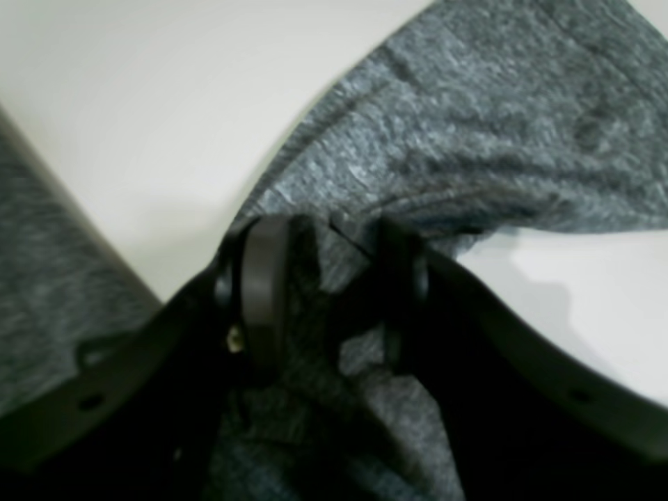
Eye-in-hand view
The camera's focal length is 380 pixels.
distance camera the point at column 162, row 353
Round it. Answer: I'd estimate 6 cm.
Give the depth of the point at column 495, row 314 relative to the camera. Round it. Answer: The point at column 495, row 314 sits about 7 cm away.
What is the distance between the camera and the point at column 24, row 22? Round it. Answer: It's roughly 13 cm from the lens.
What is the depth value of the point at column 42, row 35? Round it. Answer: 13 cm from the camera.
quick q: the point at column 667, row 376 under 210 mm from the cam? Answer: Yes.
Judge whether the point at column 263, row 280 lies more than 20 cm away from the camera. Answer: No.
